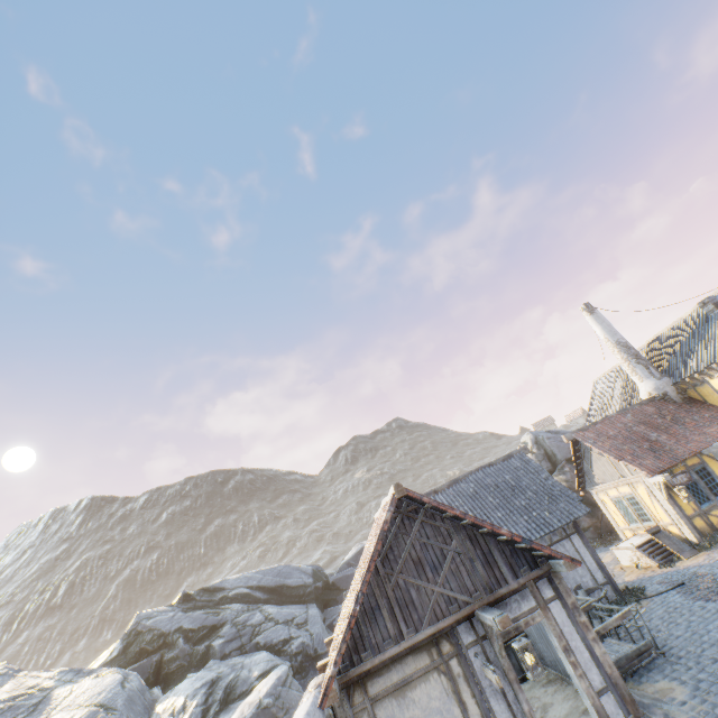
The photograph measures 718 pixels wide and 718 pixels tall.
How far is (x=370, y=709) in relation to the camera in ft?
24.3

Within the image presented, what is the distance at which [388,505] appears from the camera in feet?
27.9

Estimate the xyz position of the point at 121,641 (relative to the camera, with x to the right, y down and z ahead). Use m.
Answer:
(-14.01, 16.66, 21.20)

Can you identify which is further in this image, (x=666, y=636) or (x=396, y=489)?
(x=666, y=636)

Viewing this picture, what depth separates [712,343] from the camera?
56.6ft

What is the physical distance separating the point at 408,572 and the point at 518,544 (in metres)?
2.67

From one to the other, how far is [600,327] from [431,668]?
2065 cm

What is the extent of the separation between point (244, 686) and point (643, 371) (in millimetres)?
24726

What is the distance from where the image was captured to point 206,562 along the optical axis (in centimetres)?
7894

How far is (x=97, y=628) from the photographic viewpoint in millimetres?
65812

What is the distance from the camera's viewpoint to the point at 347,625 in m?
7.37

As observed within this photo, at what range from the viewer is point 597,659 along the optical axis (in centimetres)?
787

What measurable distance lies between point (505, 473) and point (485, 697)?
373 inches

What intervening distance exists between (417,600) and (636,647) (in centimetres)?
604

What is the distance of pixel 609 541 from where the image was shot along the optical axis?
65.6 feet

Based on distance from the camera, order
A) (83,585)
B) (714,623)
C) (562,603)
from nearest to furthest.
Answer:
(562,603) < (714,623) < (83,585)

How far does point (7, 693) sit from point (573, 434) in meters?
27.3

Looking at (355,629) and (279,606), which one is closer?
(355,629)

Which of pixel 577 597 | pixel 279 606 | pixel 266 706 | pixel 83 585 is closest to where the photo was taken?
pixel 577 597

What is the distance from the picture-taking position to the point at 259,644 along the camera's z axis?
764 inches

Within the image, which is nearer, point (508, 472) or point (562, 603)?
point (562, 603)

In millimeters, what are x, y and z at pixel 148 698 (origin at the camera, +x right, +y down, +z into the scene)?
(-8995, 14512, 15352)

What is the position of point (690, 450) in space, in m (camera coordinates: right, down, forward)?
(14.31, 3.95, 15.49)
